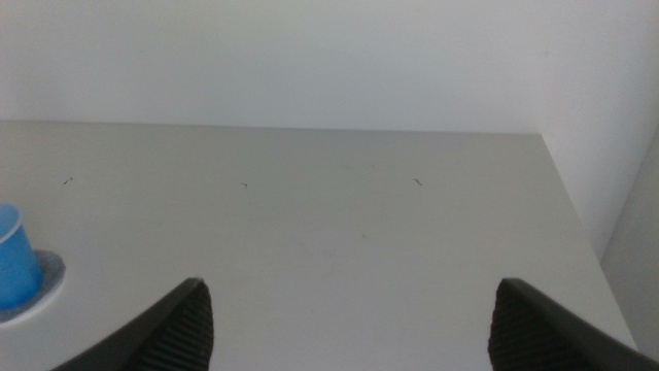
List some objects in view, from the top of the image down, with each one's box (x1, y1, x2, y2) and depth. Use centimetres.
blue plastic cup: [0, 203, 42, 310]; 41.2 cm
round gray plate: [0, 250, 66, 324]; 46.2 cm

